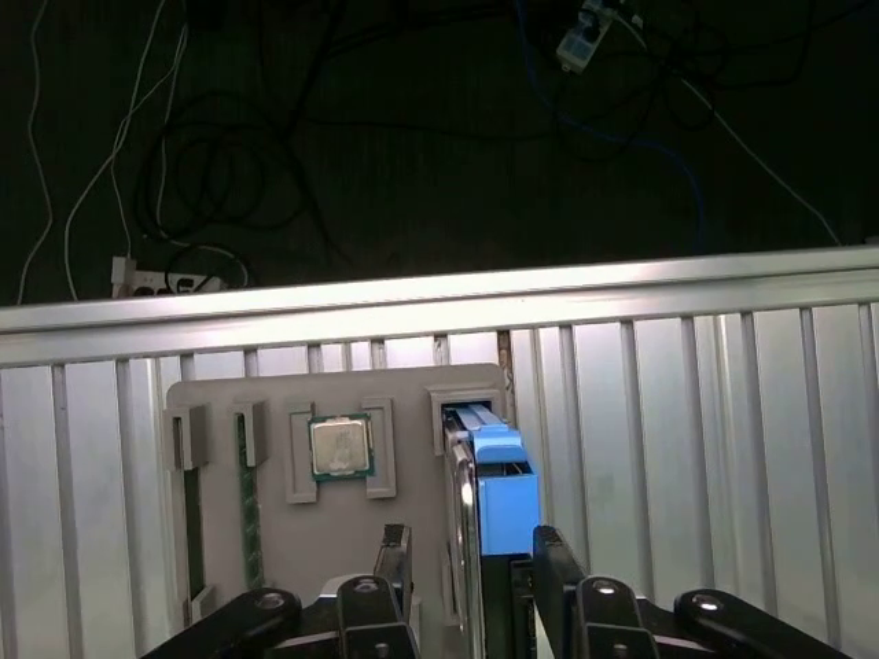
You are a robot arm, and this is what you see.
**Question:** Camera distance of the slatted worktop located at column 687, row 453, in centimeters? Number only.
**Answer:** 34.7

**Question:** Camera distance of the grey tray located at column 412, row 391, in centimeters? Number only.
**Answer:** 33.5

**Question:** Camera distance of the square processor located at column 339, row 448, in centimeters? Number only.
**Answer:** 32.0

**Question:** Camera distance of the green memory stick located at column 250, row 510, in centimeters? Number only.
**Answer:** 31.4

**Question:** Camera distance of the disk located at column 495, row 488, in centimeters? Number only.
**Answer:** 18.3

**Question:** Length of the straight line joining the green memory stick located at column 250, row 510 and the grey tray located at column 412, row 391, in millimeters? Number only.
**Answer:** 117

